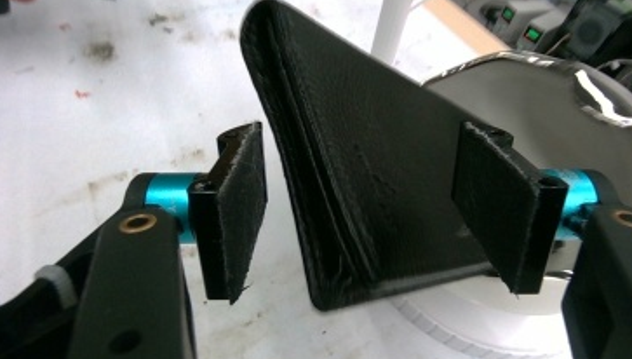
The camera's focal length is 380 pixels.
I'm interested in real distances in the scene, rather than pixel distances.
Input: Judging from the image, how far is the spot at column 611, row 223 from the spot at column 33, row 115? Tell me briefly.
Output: Around 339 millimeters, point to point.
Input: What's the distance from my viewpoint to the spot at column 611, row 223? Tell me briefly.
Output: I'd estimate 67 millimeters.
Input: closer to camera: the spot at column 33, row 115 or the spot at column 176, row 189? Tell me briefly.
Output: Closer: the spot at column 176, row 189
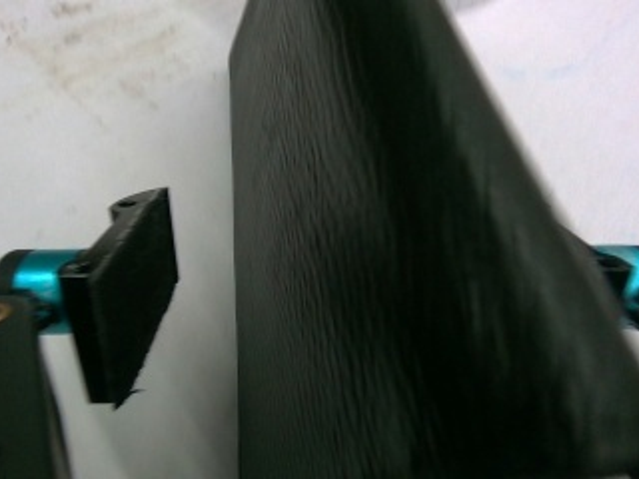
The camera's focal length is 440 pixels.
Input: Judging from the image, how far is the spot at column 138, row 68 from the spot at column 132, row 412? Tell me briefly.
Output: Around 158 millimeters, point to point.
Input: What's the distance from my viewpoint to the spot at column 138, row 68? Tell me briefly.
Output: I'd estimate 199 millimeters.
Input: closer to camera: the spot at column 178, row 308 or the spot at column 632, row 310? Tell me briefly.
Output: Closer: the spot at column 632, row 310
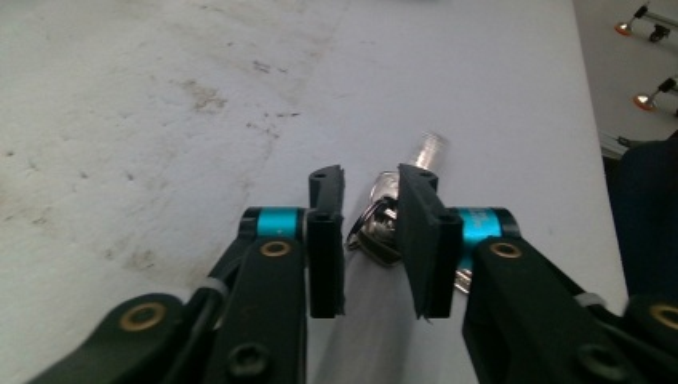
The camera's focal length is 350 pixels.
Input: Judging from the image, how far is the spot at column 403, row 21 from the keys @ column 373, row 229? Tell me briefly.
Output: Around 141 millimeters, point to point.
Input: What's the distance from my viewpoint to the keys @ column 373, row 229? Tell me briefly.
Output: I'd estimate 115 millimeters.
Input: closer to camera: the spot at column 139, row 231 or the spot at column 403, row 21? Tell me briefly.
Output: Closer: the spot at column 139, row 231
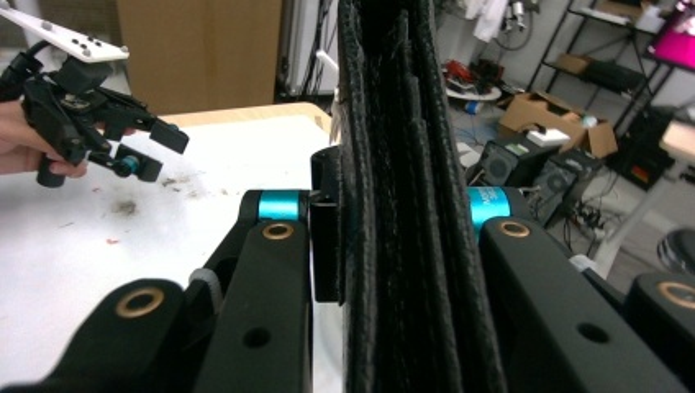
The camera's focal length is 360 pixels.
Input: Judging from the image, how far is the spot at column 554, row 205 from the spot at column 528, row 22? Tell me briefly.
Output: Around 1953 millimeters, point to point.
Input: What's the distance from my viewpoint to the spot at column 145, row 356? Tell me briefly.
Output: I'd estimate 49 millimeters.
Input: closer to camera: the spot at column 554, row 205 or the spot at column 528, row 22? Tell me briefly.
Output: Closer: the spot at column 554, row 205
